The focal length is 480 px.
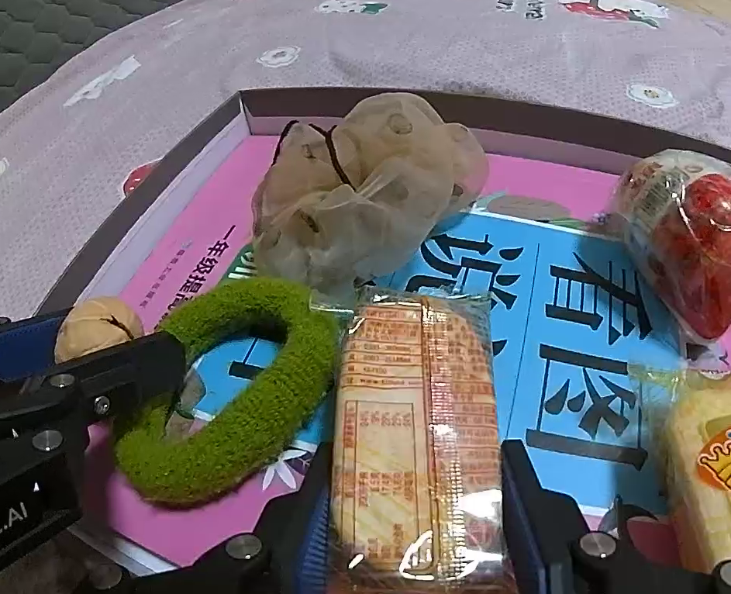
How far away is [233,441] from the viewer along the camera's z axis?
0.401ft

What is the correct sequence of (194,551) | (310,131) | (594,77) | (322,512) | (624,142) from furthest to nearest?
(594,77) → (624,142) → (310,131) → (194,551) → (322,512)

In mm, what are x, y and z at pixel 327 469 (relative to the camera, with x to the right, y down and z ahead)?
(-9, 39, 102)

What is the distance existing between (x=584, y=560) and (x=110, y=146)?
35.1 cm

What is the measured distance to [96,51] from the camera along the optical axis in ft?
1.553

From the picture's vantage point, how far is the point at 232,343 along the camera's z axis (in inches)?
6.57

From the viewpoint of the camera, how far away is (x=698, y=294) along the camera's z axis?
12.6 centimetres

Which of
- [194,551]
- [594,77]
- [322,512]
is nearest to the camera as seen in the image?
[322,512]

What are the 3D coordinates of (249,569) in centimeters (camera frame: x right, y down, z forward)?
(-2.1, 4.5, 6.9)

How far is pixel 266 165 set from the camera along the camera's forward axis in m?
0.240

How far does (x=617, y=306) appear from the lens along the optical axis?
0.507 ft

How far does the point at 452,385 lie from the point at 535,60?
0.910 feet

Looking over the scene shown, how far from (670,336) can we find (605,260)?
4.1 centimetres

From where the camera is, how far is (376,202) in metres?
0.158

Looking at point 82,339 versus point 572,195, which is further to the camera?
point 572,195

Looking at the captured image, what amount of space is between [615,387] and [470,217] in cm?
9.2

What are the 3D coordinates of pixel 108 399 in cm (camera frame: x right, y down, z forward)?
(-7.0, 2.6, 11.2)

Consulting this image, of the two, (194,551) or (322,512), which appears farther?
(194,551)

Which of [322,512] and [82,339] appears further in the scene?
[82,339]

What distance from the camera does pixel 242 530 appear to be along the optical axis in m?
0.121

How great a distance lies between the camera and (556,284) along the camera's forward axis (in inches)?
6.49

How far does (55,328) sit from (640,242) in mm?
206

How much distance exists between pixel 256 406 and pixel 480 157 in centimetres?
12.0
